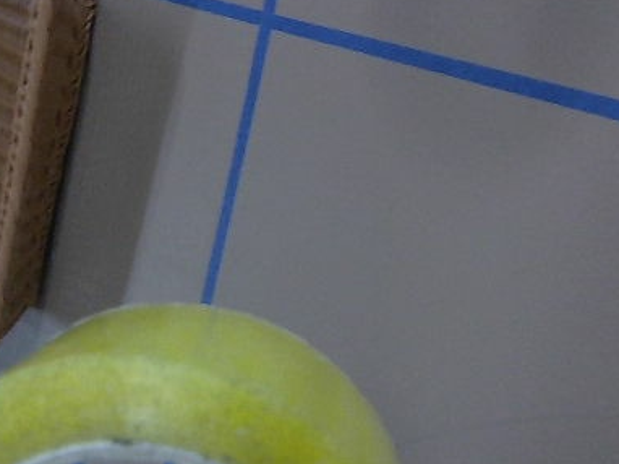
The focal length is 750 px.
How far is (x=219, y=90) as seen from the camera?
50.8 centimetres

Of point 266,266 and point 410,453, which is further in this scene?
point 266,266

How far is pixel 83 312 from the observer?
61.2cm

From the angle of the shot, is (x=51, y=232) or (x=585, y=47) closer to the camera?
(x=585, y=47)

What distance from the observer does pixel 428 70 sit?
0.417 metres

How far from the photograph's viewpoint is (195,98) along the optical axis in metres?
0.522

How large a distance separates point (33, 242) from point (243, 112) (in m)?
0.224

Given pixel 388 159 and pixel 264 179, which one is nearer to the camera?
pixel 388 159

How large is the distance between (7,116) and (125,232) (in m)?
0.164

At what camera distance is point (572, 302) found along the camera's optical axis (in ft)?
1.257

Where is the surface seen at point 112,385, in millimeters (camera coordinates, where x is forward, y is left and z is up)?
(122, 32, -25)

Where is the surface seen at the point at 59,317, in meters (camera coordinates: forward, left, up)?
(0.633, 0.210, -0.071)

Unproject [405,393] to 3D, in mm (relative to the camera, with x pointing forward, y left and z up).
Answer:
(445, -57, -95)

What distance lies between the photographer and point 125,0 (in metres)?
0.553

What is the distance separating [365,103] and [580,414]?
0.681 ft

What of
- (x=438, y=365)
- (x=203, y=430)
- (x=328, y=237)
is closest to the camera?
(x=203, y=430)

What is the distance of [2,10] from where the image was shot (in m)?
0.626

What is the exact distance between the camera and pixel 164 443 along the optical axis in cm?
12.1

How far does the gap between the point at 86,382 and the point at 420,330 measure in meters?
0.332

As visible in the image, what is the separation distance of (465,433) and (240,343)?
31.5cm

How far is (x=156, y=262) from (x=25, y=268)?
0.404 ft

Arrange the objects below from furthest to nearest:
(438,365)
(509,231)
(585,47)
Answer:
(438,365)
(509,231)
(585,47)

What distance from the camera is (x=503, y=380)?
409 millimetres
